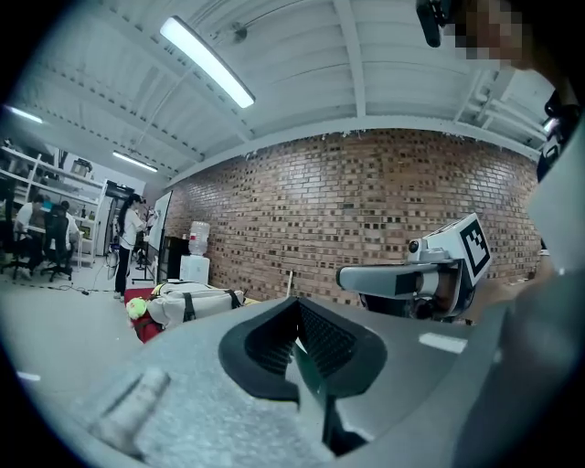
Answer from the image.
estimated 3D distance, the surface at <175, 261> to the backpack at <187, 303> ... 197 cm
the surface at <356, 129>-the surface at <283, 110> closer to camera ... the surface at <356, 129>
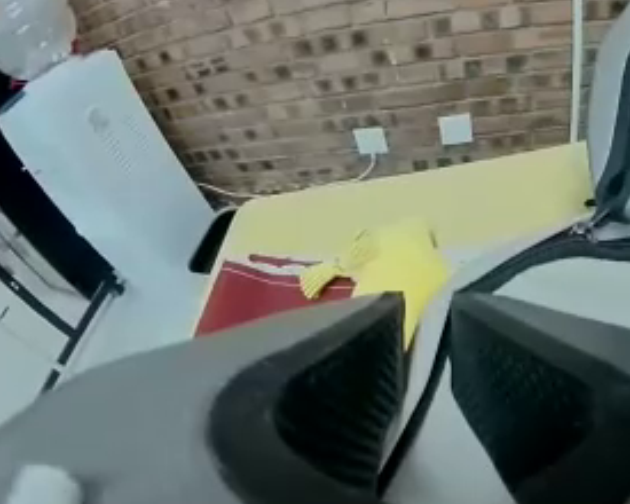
estimated 3D distance, the surface at <528, 12> to the surface at <337, 223> ... 68 cm
the surface at <502, 85>-the surface at <337, 223> closer to camera ... the surface at <337, 223>
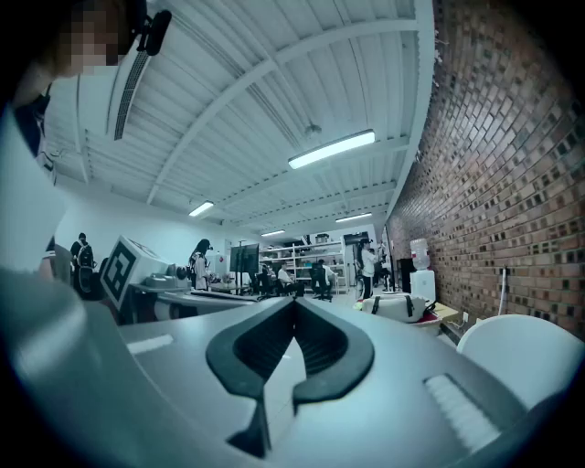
estimated 3D distance, the bag at <394, 304> to the surface at <352, 203> ... 402 cm
the bag at <394, 304>-the surface at <376, 164> closer to camera ... the bag at <394, 304>
